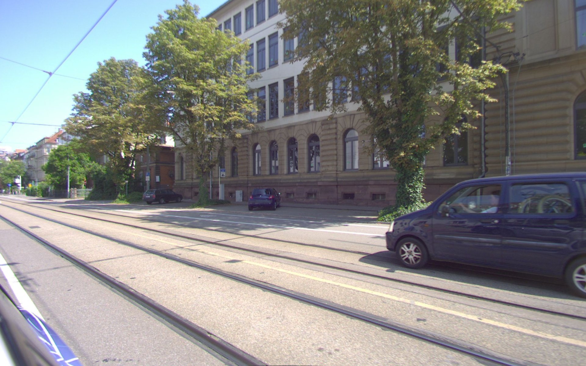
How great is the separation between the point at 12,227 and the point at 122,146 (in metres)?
22.2

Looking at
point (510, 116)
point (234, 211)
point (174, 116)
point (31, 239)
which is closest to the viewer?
point (31, 239)

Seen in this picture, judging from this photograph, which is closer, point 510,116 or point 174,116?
point 510,116

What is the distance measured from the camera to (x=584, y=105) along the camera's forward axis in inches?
530

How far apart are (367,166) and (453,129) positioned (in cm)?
848

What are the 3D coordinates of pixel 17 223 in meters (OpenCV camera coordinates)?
(-11.17, 1.67, 12.55)

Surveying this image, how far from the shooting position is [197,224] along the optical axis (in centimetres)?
1145

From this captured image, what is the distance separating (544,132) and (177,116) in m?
21.8

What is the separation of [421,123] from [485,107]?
625 cm

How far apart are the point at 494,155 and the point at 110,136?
31980 mm

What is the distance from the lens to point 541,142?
1411cm

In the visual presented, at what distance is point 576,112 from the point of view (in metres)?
13.5

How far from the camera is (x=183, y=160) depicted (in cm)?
3842

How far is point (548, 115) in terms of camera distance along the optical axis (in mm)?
13992

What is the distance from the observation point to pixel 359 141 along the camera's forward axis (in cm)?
2083

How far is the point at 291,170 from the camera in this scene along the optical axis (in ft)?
87.2

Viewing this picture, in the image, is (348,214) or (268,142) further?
(268,142)

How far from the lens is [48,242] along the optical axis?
7669mm

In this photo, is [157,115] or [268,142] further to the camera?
[268,142]

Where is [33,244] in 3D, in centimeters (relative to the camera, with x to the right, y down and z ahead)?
(-636, 152, 760)

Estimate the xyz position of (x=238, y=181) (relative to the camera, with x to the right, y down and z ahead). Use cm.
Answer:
(-481, -9, 2938)

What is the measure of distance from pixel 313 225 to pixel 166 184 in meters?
39.0

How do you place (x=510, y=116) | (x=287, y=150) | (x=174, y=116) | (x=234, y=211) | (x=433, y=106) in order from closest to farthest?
(x=433, y=106) < (x=510, y=116) < (x=234, y=211) < (x=287, y=150) < (x=174, y=116)
